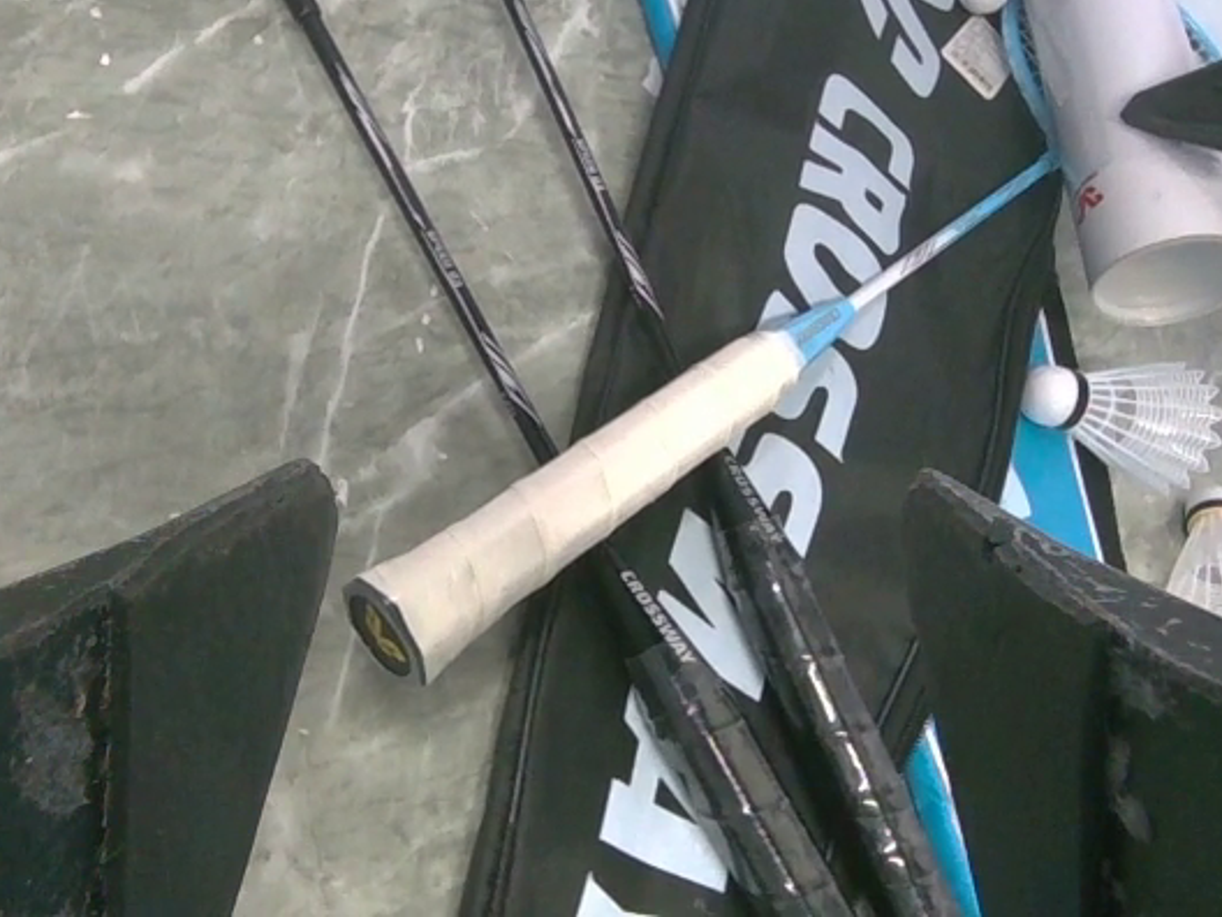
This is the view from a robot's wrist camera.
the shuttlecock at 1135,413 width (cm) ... 4.5
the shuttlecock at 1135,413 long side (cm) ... 7.7
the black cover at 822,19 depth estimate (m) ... 0.442
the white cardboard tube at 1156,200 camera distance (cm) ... 40.3
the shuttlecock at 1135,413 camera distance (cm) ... 42.8
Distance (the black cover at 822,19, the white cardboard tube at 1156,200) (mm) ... 160
